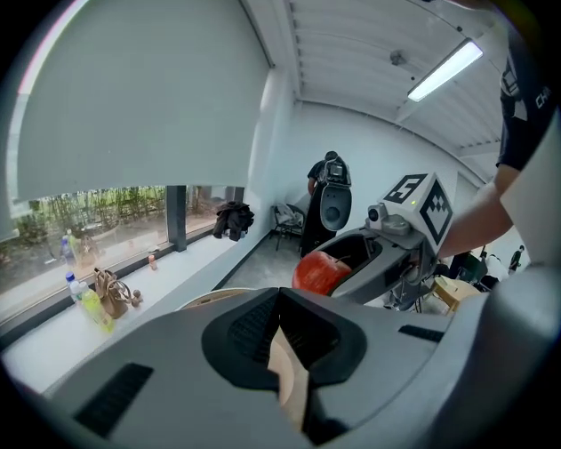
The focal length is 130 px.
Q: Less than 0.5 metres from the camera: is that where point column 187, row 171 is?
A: nope
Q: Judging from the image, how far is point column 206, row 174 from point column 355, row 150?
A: Straight-line distance, point column 206, row 174 to point column 355, row 150: 2.70 metres.
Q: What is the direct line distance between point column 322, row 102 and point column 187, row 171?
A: From point column 322, row 102 to point column 187, row 171 it is 2.91 metres.
